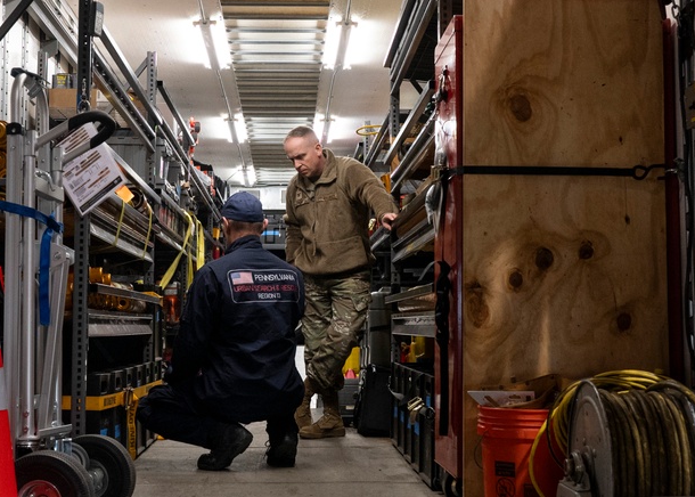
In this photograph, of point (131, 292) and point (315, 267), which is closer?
point (131, 292)

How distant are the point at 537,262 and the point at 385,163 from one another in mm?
4655

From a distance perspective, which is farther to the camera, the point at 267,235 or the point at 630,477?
the point at 267,235

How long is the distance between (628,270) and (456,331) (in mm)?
677

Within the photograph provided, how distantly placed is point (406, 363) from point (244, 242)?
1319 millimetres

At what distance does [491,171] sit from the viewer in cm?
358

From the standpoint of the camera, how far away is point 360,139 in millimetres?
13414

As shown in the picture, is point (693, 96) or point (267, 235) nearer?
point (693, 96)

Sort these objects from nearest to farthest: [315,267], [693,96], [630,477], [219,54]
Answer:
[630,477]
[693,96]
[315,267]
[219,54]

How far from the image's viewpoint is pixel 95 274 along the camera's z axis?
4.58m

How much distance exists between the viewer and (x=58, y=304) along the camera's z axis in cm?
327

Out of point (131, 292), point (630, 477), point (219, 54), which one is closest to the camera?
point (630, 477)

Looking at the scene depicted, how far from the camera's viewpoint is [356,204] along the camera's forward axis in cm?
640

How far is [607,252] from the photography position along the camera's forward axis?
3.60 m

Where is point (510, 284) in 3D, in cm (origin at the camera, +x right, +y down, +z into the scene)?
(61, 13, 357)

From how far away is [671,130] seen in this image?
366 cm

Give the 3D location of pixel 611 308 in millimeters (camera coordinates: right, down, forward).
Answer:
(977, 221, 3584)

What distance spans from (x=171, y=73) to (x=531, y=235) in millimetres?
6970

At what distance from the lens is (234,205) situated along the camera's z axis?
5311 mm

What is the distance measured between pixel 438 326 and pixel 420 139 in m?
1.45

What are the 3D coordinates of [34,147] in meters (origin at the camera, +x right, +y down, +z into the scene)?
(-1.06, -0.34, 3.13)

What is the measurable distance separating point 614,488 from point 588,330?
969 mm

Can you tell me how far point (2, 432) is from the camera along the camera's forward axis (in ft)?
9.25
